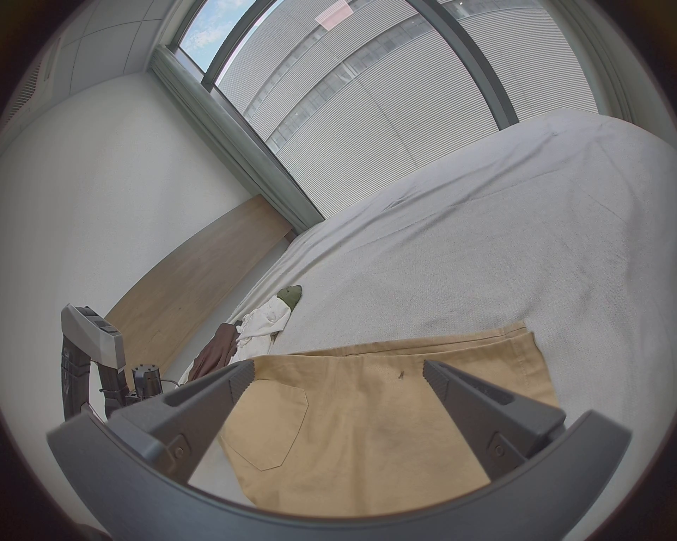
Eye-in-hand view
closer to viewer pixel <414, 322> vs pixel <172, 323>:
Pixel <414, 322>.
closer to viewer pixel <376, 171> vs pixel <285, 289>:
Pixel <285, 289>.
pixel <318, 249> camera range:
0.765 meters.
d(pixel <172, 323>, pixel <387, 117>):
1.570 meters.
